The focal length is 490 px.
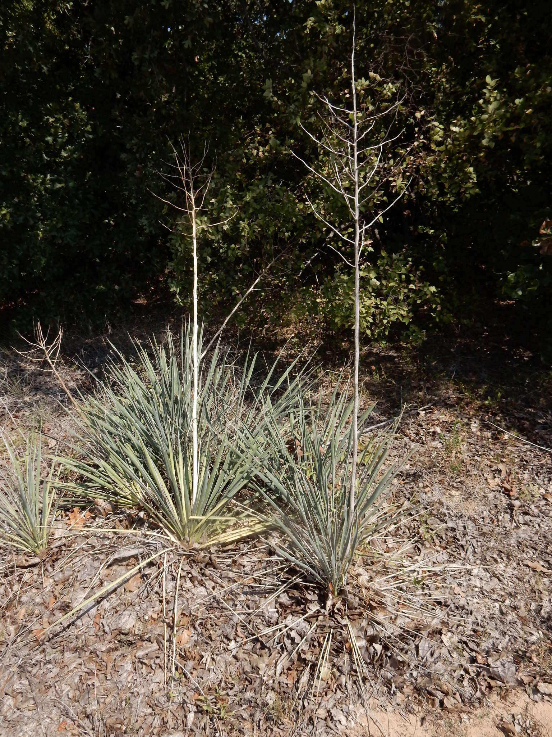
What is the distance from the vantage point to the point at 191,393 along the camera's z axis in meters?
3.26

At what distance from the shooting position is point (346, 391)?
3.19 m

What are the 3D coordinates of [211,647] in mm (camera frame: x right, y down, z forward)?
(-311, 1341, 2342)

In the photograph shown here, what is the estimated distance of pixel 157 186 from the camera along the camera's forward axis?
4875 mm

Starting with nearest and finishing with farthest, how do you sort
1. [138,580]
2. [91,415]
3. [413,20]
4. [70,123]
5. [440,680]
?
1. [440,680]
2. [138,580]
3. [91,415]
4. [413,20]
5. [70,123]

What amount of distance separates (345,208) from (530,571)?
3.00m

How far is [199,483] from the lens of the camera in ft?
9.13

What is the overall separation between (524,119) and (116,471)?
12.4ft

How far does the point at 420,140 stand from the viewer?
4.11 meters

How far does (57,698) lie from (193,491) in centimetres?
110

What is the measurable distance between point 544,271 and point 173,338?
12.2 ft

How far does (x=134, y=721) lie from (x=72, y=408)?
9.50ft

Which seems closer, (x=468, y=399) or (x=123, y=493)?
(x=123, y=493)

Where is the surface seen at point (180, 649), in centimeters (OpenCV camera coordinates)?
(-46, 134, 232)

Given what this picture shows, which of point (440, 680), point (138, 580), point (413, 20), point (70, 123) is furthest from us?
point (70, 123)

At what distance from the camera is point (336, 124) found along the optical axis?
4125 mm

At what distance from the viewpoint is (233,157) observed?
4609mm

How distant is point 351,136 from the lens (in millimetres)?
4156

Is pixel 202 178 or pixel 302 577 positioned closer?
pixel 302 577

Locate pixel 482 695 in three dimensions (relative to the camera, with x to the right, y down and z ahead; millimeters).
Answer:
(912, 1444, 2148)

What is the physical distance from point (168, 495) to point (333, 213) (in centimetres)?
287

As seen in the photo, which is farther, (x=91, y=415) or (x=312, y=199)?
(x=312, y=199)

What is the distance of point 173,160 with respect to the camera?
4887 mm
